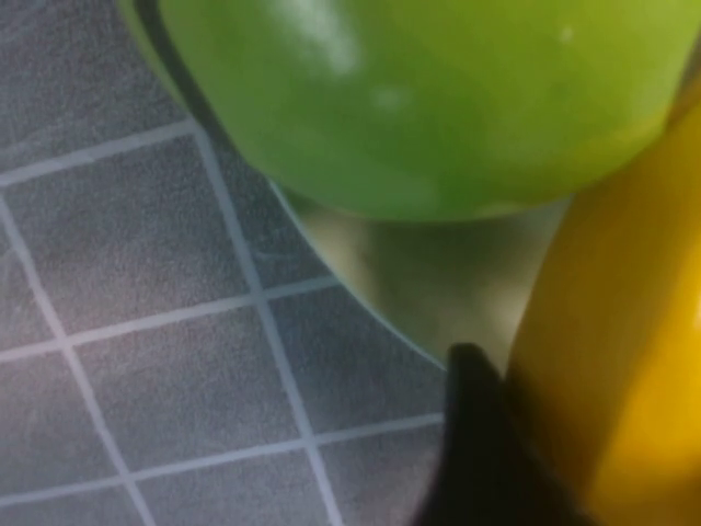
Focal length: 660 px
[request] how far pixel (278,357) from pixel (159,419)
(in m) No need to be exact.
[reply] approx 0.04 metres
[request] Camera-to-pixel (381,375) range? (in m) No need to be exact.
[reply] Somewhere near 0.17 metres.
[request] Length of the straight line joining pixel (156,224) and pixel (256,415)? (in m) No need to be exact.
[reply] About 0.06 metres apart.
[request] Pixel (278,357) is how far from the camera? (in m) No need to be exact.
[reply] 0.17 metres from the camera.
